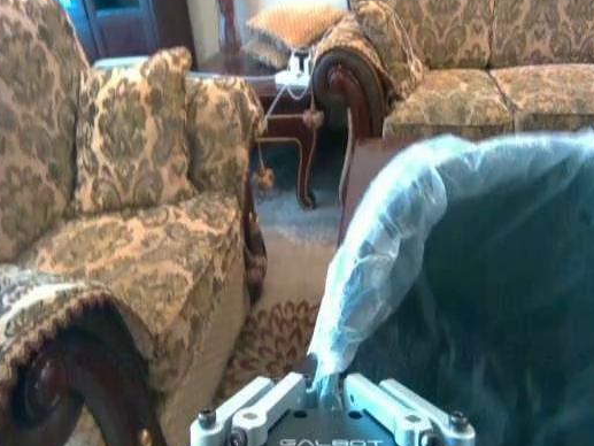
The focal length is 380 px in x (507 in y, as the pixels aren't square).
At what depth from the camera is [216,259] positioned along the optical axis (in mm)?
1069

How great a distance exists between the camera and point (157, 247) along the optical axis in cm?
104.7

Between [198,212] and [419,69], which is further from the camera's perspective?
[419,69]

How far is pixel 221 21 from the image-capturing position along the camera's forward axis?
2440mm

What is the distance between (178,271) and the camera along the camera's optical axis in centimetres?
96.9

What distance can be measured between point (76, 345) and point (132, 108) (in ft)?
2.505

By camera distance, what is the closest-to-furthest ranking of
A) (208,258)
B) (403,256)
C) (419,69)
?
(403,256) < (208,258) < (419,69)

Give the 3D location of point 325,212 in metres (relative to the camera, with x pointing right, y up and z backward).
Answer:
(0.154, 0.044, -2.024)

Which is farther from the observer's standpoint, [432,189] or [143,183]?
[143,183]

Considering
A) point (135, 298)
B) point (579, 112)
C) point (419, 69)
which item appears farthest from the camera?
point (419, 69)

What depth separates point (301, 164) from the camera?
77.98 inches

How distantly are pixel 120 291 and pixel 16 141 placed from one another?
579mm

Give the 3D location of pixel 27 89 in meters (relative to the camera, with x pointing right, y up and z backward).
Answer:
(-0.873, 0.323, -1.218)

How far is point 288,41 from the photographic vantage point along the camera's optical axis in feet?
6.516

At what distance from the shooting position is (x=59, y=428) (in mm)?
622

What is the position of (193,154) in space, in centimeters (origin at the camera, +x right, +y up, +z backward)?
(-36.2, 17.9, -131.4)

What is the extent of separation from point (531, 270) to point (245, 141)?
1143 millimetres

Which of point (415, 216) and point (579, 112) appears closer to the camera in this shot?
point (415, 216)

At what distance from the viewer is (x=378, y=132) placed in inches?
67.77

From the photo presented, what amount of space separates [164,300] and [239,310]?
504 mm

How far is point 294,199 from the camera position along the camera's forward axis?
2.149 meters

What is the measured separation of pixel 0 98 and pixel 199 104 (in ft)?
1.912

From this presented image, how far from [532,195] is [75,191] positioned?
4.607 ft
